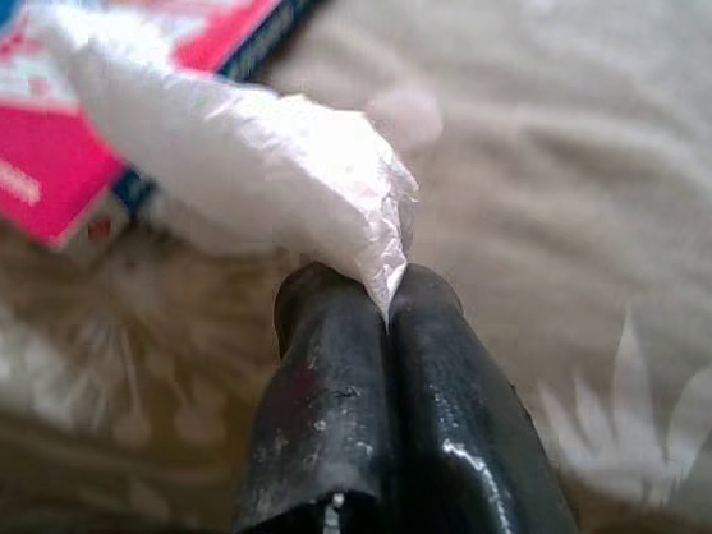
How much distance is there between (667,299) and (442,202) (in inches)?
2.46

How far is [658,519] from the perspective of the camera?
0.13 meters

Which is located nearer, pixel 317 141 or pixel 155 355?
pixel 317 141

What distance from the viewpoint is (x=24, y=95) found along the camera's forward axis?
128mm

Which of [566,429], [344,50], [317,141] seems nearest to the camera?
[317,141]

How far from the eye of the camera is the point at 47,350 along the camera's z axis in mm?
129

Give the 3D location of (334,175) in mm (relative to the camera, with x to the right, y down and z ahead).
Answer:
(-4, -15, 87)

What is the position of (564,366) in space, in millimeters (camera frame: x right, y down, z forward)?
(52, 25, 128)

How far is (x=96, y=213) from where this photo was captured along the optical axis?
0.12 metres

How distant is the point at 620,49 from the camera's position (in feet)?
0.52

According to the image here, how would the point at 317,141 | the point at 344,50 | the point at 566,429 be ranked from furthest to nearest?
the point at 344,50
the point at 566,429
the point at 317,141

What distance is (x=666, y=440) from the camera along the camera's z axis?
0.13m

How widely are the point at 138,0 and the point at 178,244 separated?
0.234 ft

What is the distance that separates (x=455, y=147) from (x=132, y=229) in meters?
0.09

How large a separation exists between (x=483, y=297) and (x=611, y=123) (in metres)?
0.07

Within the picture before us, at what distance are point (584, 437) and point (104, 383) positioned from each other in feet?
0.40

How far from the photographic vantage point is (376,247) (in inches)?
3.43

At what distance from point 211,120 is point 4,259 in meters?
0.08

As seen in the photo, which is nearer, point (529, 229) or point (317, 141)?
point (317, 141)

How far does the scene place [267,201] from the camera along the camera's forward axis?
0.10 meters

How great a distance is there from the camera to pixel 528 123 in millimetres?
146

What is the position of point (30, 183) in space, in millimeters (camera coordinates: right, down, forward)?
(-77, -20, 120)

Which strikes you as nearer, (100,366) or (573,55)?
(100,366)
